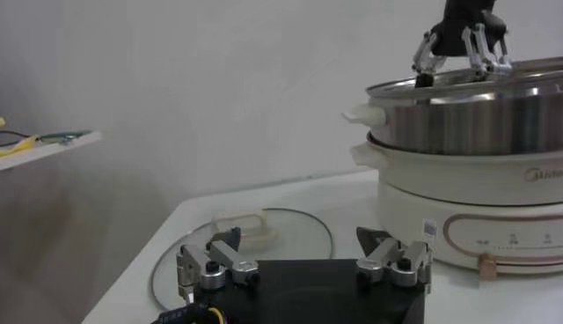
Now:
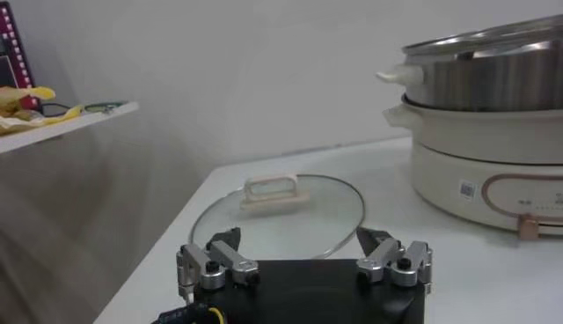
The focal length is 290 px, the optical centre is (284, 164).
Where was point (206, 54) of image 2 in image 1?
[176, 85]
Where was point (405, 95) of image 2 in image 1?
[370, 134]
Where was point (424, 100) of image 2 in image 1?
[387, 141]
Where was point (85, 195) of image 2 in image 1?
[37, 229]
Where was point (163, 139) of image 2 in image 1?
[128, 170]
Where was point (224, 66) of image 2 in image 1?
[195, 98]
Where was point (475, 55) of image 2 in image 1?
[432, 101]
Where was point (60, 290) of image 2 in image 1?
out of view
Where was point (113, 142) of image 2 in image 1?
[73, 172]
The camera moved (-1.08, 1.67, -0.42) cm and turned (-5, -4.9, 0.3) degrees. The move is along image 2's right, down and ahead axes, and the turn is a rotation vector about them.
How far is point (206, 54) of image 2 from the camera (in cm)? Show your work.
In image 1: (176, 85)
Lens distortion: small
Without the rotation = (176, 85) rotated by (5, 4.9, -0.3) degrees = (200, 60)
Shift in x = 200 - 206 = -6 px, too small to triangulate
Depth ≈ 69.3 cm
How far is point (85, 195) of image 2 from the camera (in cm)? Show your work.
In image 1: (37, 229)
Lens distortion: small
Without the rotation = (37, 229) rotated by (5, 4.9, -0.3) degrees = (80, 201)
Shift in y = 201 - 195 = 6 px, too small to triangulate
Depth ≈ 86.4 cm
